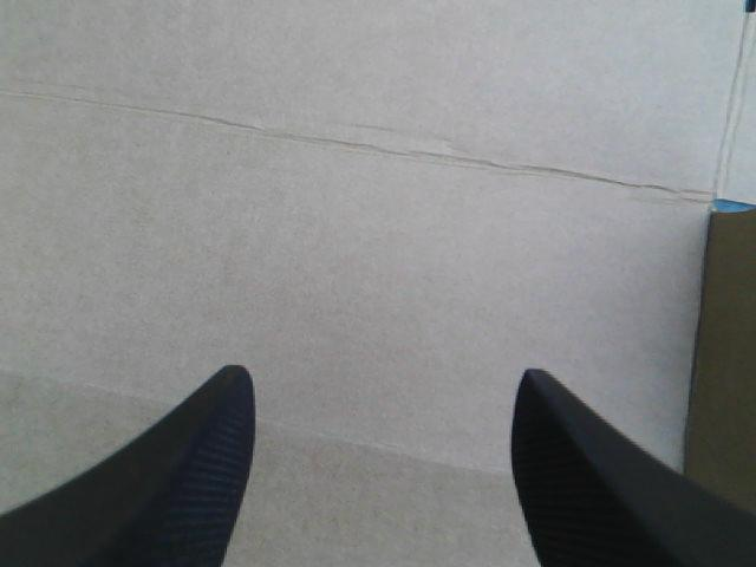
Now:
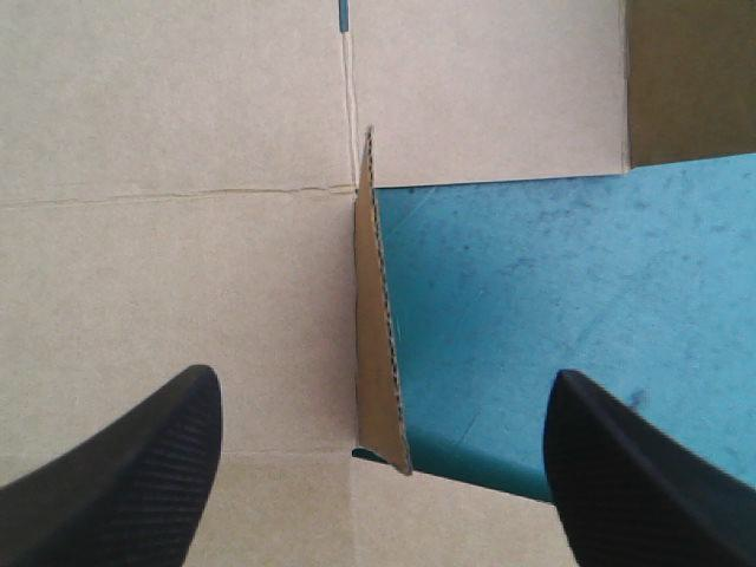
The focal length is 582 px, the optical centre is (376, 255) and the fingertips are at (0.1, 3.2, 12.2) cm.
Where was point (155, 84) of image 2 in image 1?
[497, 29]
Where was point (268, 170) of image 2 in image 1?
[611, 156]
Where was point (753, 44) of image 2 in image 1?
out of view
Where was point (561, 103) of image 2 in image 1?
out of view
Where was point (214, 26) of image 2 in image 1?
out of view
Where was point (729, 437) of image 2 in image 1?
out of view
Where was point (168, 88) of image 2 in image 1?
[512, 36]
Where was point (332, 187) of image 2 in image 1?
[685, 191]
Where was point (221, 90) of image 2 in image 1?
[577, 51]
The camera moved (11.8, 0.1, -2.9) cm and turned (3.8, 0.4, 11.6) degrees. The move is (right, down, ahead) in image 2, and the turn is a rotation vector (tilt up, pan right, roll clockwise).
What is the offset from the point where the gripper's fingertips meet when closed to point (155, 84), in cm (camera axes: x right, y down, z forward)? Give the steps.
Same point in image 1: (497, 29)
Lens distortion: small
With the camera's turn undone = (497, 29) rotated by (-3.8, -0.4, -11.6) degrees = (447, 54)
Shift in x = 447 − 155 = 292 px
Pixels from centre = 447 − 376 = 71 px
Depth = (focal length × move right − pixels from centre × move ahead) ÷ shift = (582 × 11.8 − 71 × (-2.9)) ÷ 292 = (6867.6 − (-205.9)) ÷ 292 = 7073.5 ÷ 292 = 24.2 cm
Right of the camera = (x − centre x) × depth ÷ focal length = (155 − 376) × 24.2 ÷ 582 = -9.2 cm
Down from the camera = (y − centre y) × depth ÷ focal length = (84 − 255) × 24.2 ÷ 582 = -7.1 cm
From the fingertips = (right, down, depth) − fingertips = (-9.2, -7.1, 24.2) − (0.1, 3.2, 12.2) = (-9.3, -10.3, 12.0) cm
Between the fingers? no
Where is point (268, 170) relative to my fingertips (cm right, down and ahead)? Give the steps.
Same point in image 1: (611, 156)
Lens distortion: small
With the camera's turn undone = (611, 156) rotated by (-3.8, -0.4, -11.6) degrees = (583, 151)
Shift in x = 583 − 268 = 315 px
Pixels from centre = 583 − 376 = 207 px
Depth = (focal length × move right − pixels from centre × move ahead) ÷ shift = (582 × 11.8 − 207 × (-2.9)) ÷ 315 = (6867.6 − (-600.3)) ÷ 315 = 7467.9 ÷ 315 = 23.7 cm
Right of the camera = (x − centre x) × depth ÷ focal length = (268 − 376) × 23.7 ÷ 582 = -4.4 cm
Down from the camera = (y − centre y) × depth ÷ focal length = (170 − 255) × 23.7 ÷ 582 = -3.5 cm
From the fingertips = (right, down, depth) − fingertips = (-4.4, -3.5, 23.7) − (0.1, 3.2, 12.2) = (-4.5, -6.7, 11.5) cm
Between the fingers? no
